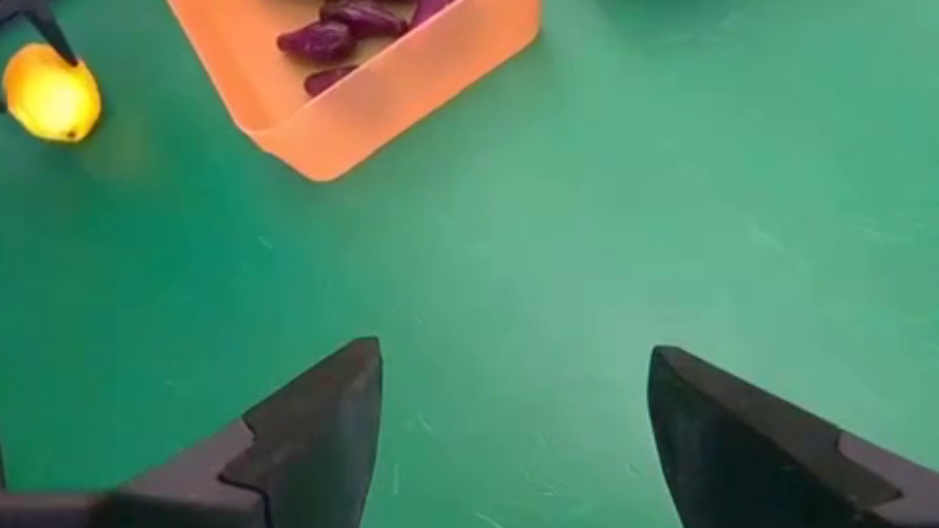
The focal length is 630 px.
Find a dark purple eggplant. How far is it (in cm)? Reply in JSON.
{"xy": [371, 20], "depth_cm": 39.2}
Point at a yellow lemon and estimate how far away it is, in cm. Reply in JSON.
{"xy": [51, 86], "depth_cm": 41.3}
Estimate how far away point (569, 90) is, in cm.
35.5
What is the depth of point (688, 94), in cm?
33.5
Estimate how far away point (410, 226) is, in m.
0.35
